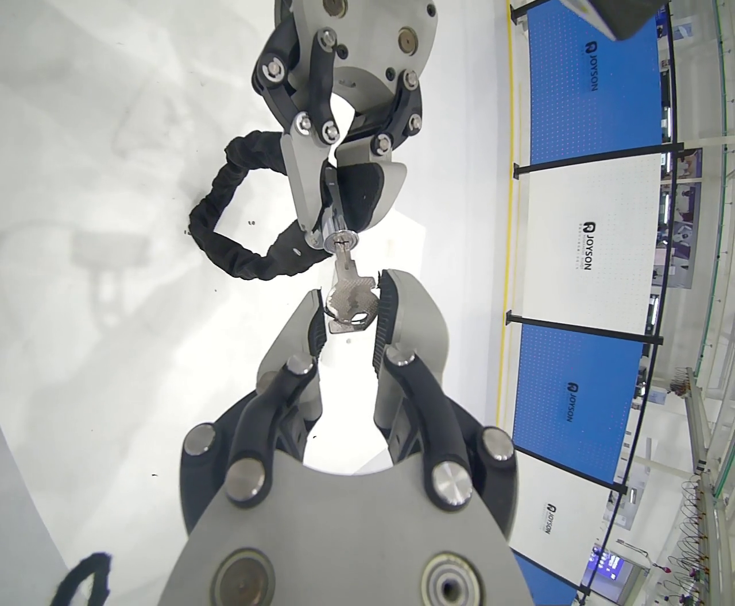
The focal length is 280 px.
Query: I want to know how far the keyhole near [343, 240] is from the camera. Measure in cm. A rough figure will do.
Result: Estimated at 14 centimeters.
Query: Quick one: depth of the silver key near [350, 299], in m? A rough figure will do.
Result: The camera is 0.13 meters from the silver key near [350, 299].
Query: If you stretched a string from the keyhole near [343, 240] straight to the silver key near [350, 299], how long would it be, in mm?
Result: Best guess: 36 millimeters.
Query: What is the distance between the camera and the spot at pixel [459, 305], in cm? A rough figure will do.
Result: It's 208 centimeters away.
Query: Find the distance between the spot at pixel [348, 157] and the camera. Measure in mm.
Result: The spot at pixel [348, 157] sits about 152 millimeters away.
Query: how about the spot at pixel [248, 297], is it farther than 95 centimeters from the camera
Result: No
